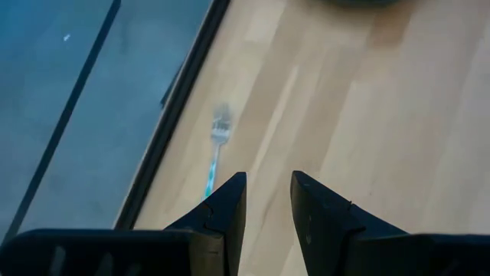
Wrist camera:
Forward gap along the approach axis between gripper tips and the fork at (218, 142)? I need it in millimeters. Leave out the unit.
272

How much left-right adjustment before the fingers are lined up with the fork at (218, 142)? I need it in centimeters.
left by 5.7

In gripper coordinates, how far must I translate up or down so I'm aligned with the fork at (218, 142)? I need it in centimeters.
down by 8.1

